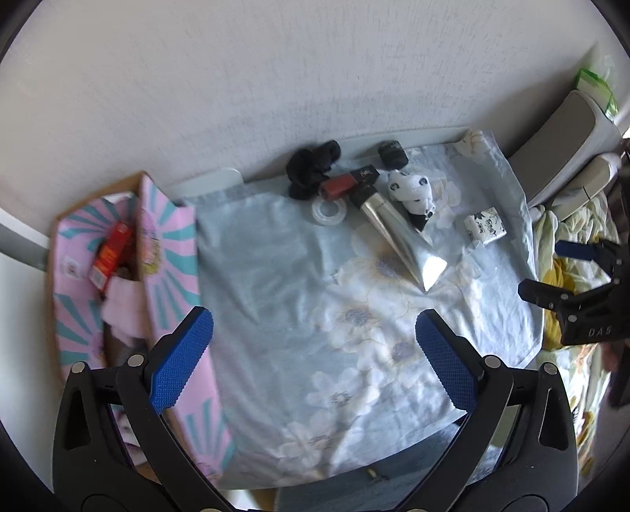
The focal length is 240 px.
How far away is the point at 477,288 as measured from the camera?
293 mm

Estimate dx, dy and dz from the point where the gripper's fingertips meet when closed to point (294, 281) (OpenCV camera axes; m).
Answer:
(-0.023, -0.009, 0.155)

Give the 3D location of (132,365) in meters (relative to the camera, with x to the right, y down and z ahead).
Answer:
(-0.070, 0.041, 0.067)

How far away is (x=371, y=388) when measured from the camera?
254 millimetres

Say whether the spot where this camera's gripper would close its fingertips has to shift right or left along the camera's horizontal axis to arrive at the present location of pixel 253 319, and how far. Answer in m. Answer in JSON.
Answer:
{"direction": "left", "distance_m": 0.070}

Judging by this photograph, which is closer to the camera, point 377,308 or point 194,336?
point 194,336

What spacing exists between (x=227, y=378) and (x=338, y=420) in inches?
5.60

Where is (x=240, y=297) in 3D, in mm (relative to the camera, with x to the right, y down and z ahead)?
(-87, 44, 275)

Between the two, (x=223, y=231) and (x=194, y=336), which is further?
(x=223, y=231)

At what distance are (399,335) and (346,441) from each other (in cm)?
15.2

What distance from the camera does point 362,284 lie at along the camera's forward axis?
28.8 cm

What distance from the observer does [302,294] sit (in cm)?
28.2

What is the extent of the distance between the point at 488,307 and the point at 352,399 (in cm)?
23.6

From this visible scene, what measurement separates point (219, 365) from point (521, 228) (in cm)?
50.9

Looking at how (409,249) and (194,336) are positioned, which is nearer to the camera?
(194,336)

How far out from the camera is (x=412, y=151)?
0.35 m

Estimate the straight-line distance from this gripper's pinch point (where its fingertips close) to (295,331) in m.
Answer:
0.15

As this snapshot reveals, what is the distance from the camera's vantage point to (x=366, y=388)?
10.01 inches

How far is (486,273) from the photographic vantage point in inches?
11.87

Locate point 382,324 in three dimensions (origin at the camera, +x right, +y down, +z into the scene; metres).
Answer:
(0.082, 0.078, 0.277)

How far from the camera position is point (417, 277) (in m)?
0.28

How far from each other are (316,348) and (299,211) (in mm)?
170

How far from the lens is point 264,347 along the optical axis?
0.867 feet

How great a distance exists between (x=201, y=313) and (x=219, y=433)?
21.5cm

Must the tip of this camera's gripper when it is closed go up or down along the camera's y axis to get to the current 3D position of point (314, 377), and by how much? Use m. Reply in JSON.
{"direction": "down", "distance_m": 0.102}
